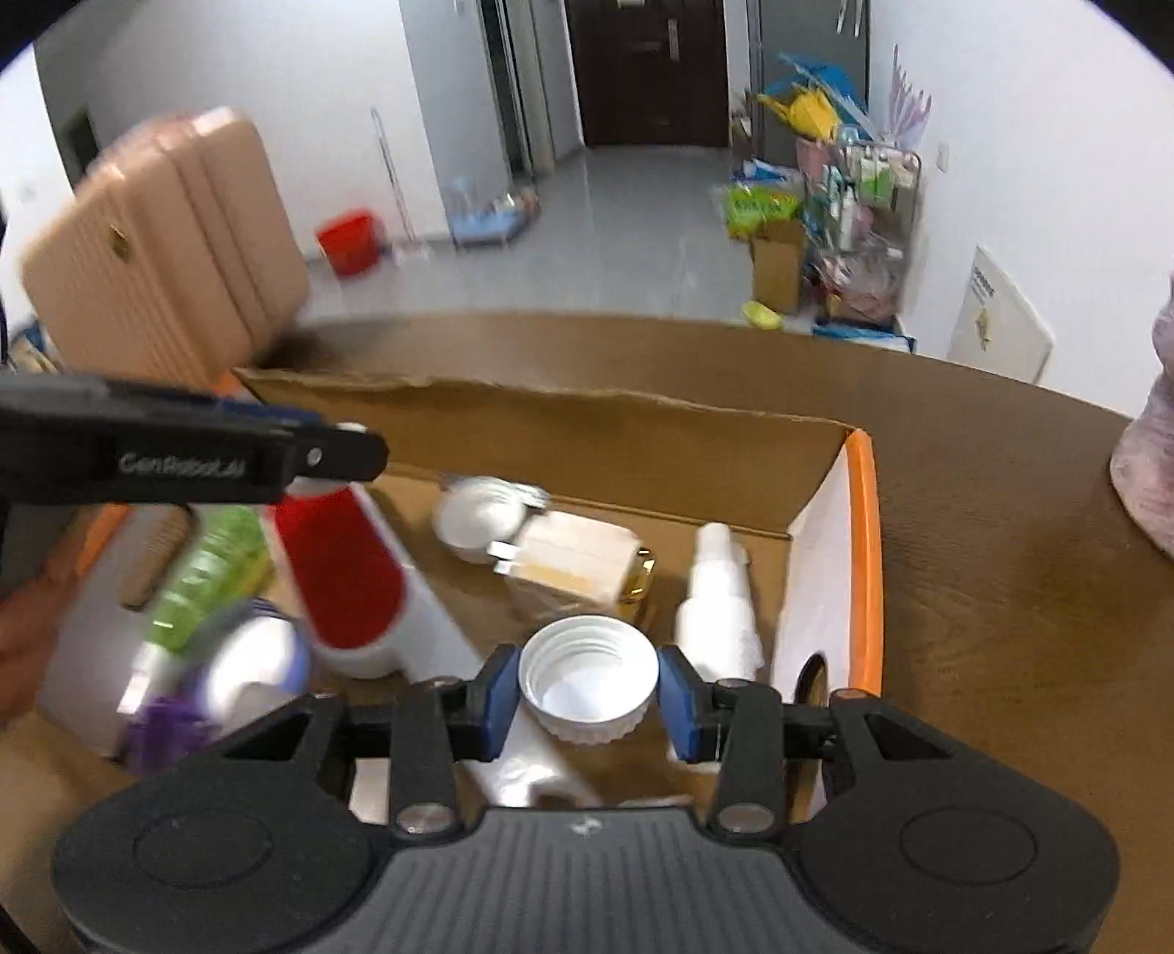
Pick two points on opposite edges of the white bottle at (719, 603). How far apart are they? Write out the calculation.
Real span ≈ 2.8 cm
Edge pixels: (677, 611), (751, 598)
Span in pixels = sqrt((751 - 677)^2 + (611 - 598)^2) = 75 px
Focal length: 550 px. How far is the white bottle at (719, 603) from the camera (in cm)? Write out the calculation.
Distance = focal length * real span / span in pixels = 550 * 2.8 / 75 = 20.5 cm
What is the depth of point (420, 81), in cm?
174.6
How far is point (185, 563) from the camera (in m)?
0.23
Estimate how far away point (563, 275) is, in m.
2.10
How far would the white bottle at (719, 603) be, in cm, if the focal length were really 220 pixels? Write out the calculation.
Distance = focal length * real span / span in pixels = 220 * 2.8 / 75 = 8.2 cm
